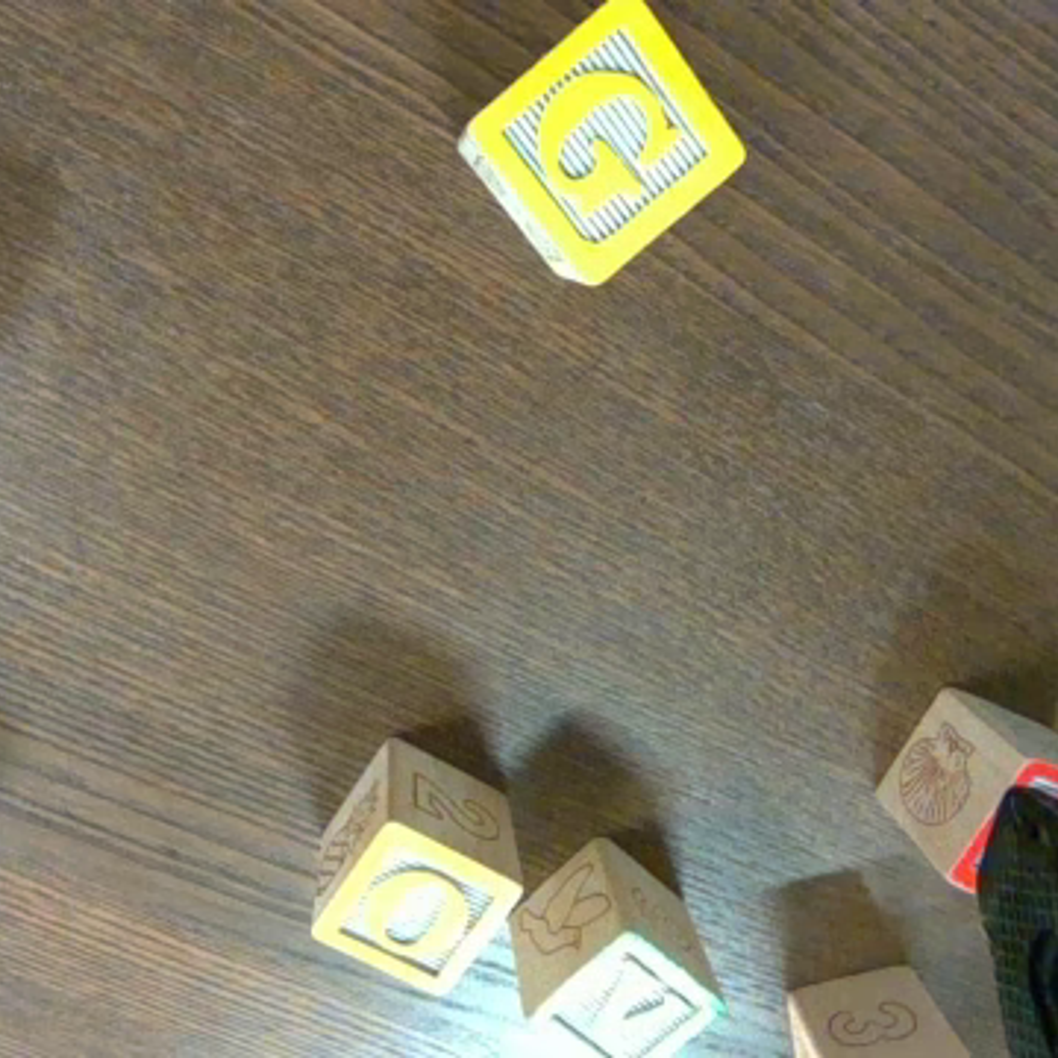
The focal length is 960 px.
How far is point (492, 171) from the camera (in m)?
0.144
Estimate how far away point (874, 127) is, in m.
0.170
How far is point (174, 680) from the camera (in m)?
0.195
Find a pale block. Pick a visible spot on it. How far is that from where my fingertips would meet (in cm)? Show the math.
Where the fingertips would meet: at (445, 868), depth ≈ 9.5 cm
Pale block: at (415, 865), depth ≈ 17.5 cm
Forward = object depth − fingertip depth = 17.5 − 9.5 = 8.0 cm
Right of the fingertips ≈ -0.6 cm
Down from the fingertips ≈ 2.8 cm
Straight-line distance = √(forward² + right² + down²) = √(8.0² + (-0.6)² + 2.8²) = 8.5 cm
